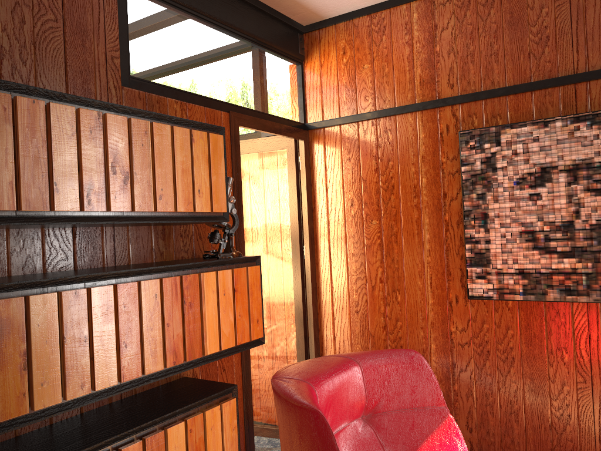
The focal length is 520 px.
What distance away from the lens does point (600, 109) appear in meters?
2.39

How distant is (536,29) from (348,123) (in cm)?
108

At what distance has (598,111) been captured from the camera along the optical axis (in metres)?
2.34

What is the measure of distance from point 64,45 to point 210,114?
767mm

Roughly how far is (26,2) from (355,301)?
219 cm

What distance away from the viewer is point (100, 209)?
1.60 m

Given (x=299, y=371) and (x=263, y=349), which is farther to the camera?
(x=263, y=349)

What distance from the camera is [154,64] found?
226 centimetres

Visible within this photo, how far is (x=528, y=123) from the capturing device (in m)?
2.49

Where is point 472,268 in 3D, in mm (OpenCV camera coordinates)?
(876, 219, 2647)

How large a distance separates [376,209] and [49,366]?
1995 millimetres

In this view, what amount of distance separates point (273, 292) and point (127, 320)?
66.6 inches

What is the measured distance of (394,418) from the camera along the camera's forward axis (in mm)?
1398

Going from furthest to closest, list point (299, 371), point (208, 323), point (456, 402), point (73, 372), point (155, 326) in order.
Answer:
point (456, 402) > point (208, 323) > point (155, 326) > point (73, 372) > point (299, 371)

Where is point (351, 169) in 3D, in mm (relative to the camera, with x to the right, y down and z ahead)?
(302, -333, 3095)

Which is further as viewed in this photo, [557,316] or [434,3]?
[434,3]

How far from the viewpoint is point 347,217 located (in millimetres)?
3112

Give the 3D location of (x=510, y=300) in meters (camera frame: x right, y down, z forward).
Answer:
(1.04, 0.37, 2.57)

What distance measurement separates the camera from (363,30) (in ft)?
9.97

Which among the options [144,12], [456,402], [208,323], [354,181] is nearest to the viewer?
[208,323]

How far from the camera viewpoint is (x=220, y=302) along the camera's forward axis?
204 centimetres

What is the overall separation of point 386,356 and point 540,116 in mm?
1692

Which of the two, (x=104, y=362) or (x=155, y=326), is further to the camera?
(x=155, y=326)
